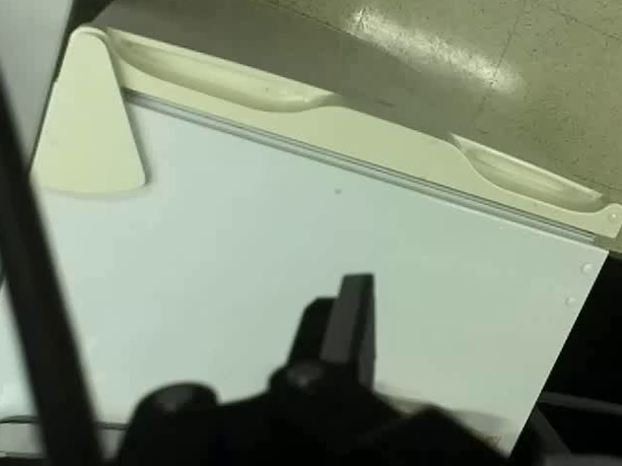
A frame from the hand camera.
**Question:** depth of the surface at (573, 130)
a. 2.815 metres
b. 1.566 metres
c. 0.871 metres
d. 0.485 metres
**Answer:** b

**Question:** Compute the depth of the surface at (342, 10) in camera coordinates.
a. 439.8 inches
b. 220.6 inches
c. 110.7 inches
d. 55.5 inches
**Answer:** d

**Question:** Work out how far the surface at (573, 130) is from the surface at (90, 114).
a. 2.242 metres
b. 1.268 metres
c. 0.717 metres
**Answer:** b

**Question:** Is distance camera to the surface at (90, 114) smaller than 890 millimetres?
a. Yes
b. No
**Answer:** a

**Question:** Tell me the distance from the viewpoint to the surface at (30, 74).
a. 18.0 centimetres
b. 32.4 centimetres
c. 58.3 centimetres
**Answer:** c

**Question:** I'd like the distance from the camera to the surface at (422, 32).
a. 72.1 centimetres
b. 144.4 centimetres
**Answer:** b

